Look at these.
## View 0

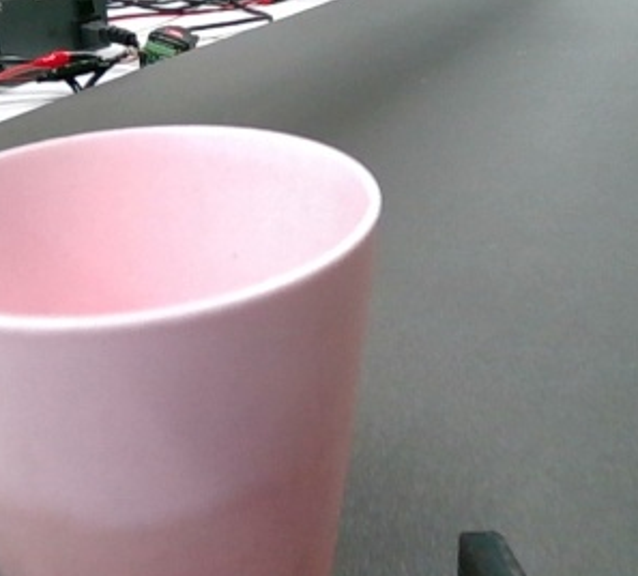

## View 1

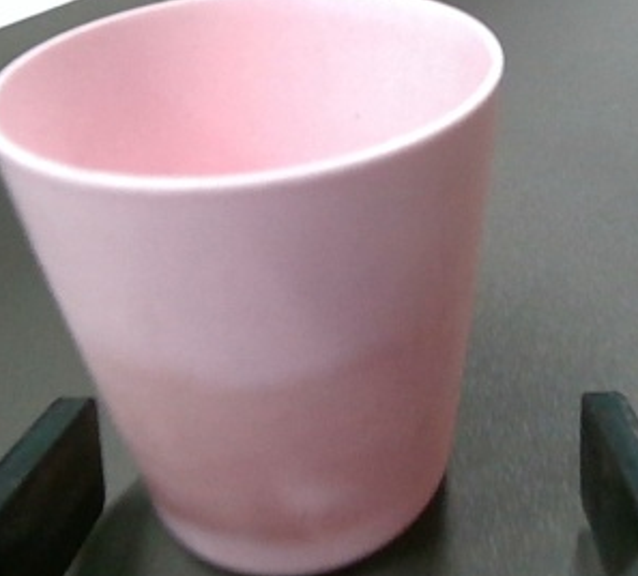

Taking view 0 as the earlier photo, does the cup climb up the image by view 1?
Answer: Yes
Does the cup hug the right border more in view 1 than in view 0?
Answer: Yes
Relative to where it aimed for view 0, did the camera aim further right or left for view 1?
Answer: Left
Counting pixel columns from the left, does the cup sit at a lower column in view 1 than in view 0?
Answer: No
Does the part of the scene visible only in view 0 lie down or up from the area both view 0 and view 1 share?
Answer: Up
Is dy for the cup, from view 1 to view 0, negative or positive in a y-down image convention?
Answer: Positive
